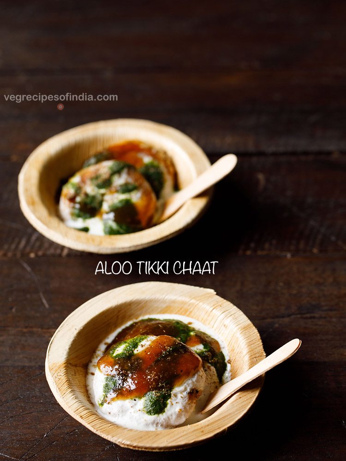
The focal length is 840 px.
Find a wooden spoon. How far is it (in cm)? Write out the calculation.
Location: (253, 373)
Opposite edges: (201, 412), (301, 341)
Span in pixels = √((301 - 201)² + (412 - 341)²) = 123 px
Actual span ≈ 7.4 cm
Distance from the camera = focal length · actual span / span in pixels = 840 · 7.4 / 123 = 50.5 cm
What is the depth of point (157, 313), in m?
0.572
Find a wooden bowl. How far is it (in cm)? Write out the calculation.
Location: (132, 307)
Opposite edges: (45, 361), (263, 353)
Span in pixels = √((263 - 45)² + (361 - 353)²) = 218 px
Actual span ≈ 14.0 cm
Distance from the camera = focal length · actual span / span in pixels = 840 · 14.0 / 218 = 53.9 cm
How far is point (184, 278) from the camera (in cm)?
65.2
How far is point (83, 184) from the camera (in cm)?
66.0
